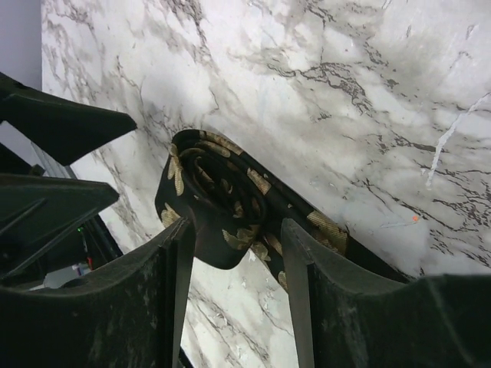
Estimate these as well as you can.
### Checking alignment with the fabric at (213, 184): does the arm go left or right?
left

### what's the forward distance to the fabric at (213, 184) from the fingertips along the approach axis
4.1cm

